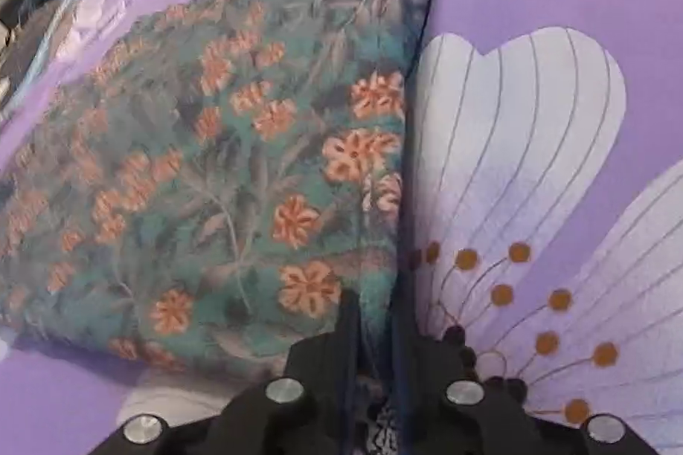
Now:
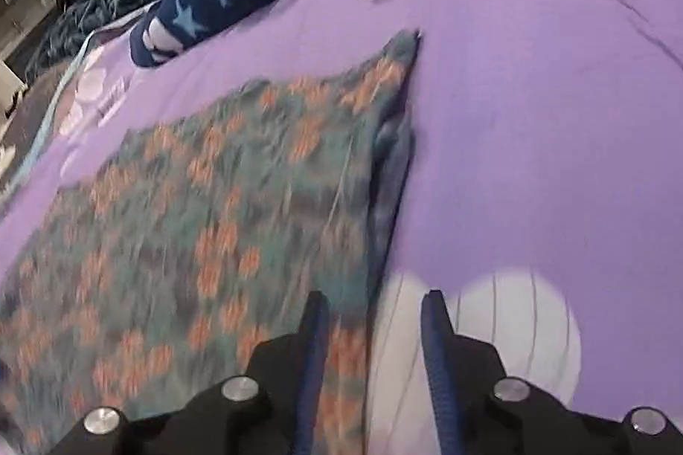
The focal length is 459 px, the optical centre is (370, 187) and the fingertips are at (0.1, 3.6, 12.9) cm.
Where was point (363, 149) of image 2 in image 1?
out of view
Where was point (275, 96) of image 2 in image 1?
out of view
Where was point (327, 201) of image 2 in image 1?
out of view
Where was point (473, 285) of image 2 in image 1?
[514, 40]
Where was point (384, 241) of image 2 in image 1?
[421, 14]
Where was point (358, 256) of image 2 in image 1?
[397, 20]
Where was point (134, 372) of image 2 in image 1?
[138, 190]
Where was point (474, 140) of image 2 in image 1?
out of view
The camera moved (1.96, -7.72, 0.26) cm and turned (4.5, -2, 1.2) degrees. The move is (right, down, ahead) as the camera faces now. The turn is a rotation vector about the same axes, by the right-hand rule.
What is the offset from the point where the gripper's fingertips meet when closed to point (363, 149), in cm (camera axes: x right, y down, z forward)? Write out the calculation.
Same point in image 1: out of view, so can't triangulate
Depth ~ 20.3 cm
Right of the camera = (x - centre x) * depth / focal length = (363 - 370) * 20.3 / 459 = -0.3 cm
Down from the camera = (y - centre y) * depth / focal length = (149 - 187) * 20.3 / 459 = -1.7 cm
From the fingertips = (right, down, depth) - fingertips = (-0.3, -1.7, 20.3) - (0.1, 3.6, 12.9) = (-0.4, -5.3, 7.4) cm
Between the fingers? no
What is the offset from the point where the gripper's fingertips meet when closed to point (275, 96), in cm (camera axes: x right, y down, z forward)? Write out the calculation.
Same point in image 1: out of view, so can't triangulate
Depth ~ 30.1 cm
Right of the camera ~ -6.4 cm
Down from the camera ~ -6.2 cm
From the fingertips = (right, down, depth) - fingertips = (-6.4, -6.2, 30.1) - (0.1, 3.6, 12.9) = (-6.5, -9.8, 17.2) cm
Between the fingers? no
